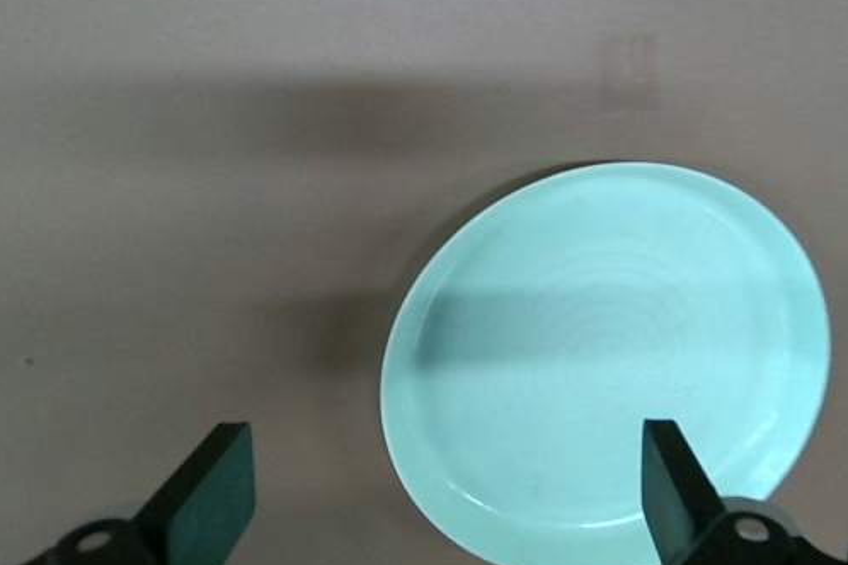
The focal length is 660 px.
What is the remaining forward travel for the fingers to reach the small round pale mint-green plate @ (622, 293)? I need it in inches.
approx. 4.3in
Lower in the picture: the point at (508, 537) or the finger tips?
the point at (508, 537)
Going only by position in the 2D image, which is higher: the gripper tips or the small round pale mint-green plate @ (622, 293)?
the small round pale mint-green plate @ (622, 293)
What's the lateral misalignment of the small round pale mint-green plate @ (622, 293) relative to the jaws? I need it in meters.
right by 0.065m
